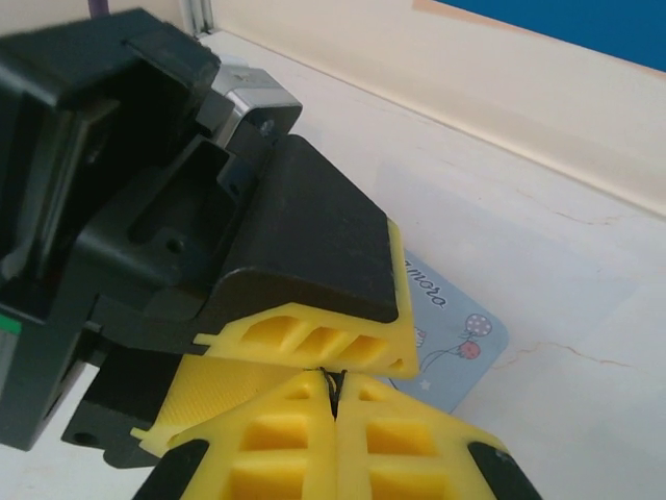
In the comparison between the surface at 178,54 and the surface at 573,108, the closer to the camera is the surface at 178,54.
In the comparison between the surface at 537,236 and the surface at 292,398, the closer to the camera is the surface at 292,398.
The surface at 439,445 lies at roughly 6 centimeters from the camera.
